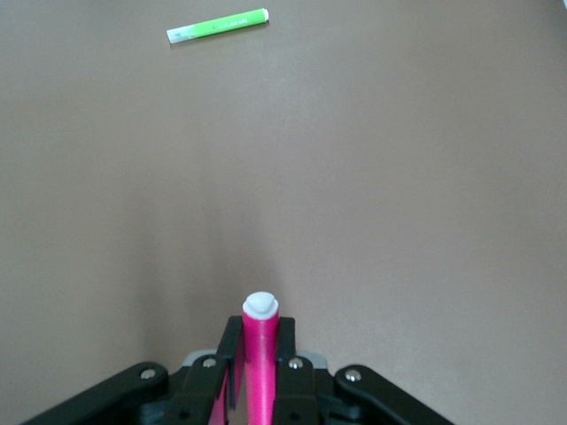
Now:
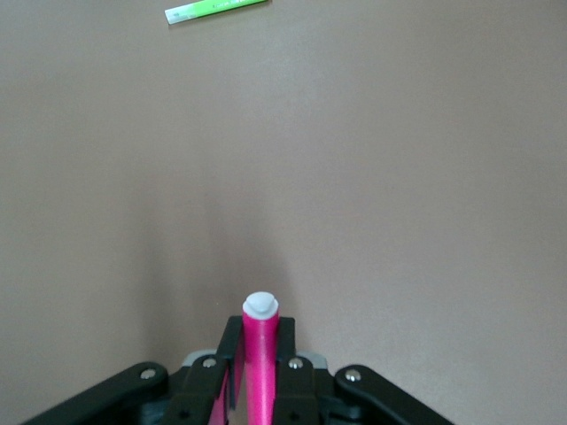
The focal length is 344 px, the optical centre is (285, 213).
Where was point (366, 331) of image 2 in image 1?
[353, 339]
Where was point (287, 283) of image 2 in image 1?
[279, 292]
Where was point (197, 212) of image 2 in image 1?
[194, 223]
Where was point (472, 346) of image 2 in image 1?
[453, 354]
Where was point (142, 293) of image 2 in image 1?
[140, 300]
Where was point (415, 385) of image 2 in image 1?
hidden
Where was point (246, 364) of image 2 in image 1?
on the gripper
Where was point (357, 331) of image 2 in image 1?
[344, 338]
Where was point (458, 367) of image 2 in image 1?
[439, 374]
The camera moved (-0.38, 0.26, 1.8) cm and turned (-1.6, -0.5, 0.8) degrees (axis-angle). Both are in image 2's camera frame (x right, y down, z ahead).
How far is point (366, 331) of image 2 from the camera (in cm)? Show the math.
In image 1: (353, 339)
Lens distortion: small
Corrected for the turn = (353, 339) rotated by (1.6, 0.5, -0.8) degrees = (357, 327)
Disparity in x = 357 - 366 = -9 px, too small to triangulate
Depth by eye ≈ 29.5 cm
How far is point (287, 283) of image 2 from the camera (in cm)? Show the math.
In image 1: (279, 292)
Lens distortion: small
Corrected for the turn = (279, 292) rotated by (1.6, 0.5, -0.8) degrees = (283, 282)
Disparity in x = 283 - 287 = -4 px, too small to triangulate
Depth by eye ≈ 31.2 cm
